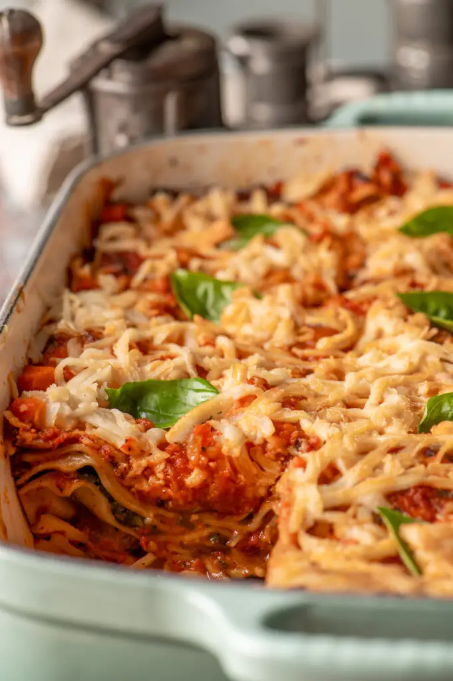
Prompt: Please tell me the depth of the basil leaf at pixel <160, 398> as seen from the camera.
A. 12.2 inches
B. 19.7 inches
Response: B

